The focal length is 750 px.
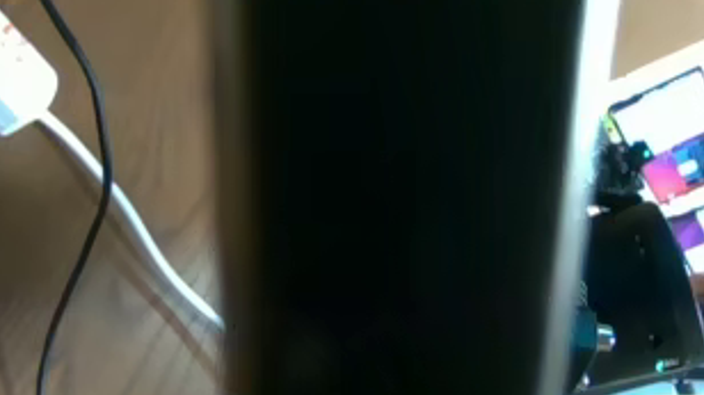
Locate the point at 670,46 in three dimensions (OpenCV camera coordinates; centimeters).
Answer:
(37.3, -17.6, 84.7)

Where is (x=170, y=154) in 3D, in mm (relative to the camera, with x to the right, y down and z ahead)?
(-157, -39, 646)

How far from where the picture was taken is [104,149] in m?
0.569

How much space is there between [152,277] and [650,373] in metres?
0.413

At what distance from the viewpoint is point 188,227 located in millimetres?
629

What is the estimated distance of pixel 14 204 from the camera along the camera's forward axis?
0.481 metres

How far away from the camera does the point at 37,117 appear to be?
20.11 inches

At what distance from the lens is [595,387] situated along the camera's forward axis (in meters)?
0.245

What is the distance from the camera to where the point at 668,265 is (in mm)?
233

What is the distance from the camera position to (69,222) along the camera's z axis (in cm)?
51.6

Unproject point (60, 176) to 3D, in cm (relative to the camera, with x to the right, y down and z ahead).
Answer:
(-20.4, -1.5, 52.5)

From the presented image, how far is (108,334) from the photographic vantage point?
512 millimetres

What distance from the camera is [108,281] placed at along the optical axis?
1.735 ft
